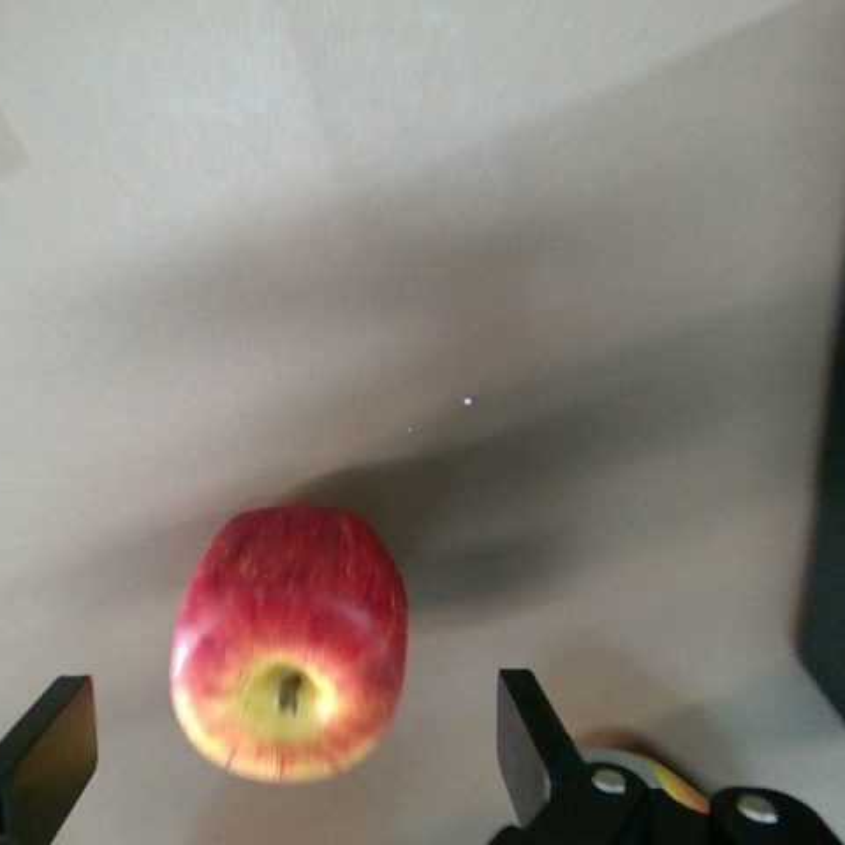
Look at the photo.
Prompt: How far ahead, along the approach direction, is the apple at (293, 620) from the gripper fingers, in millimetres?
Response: 6 mm

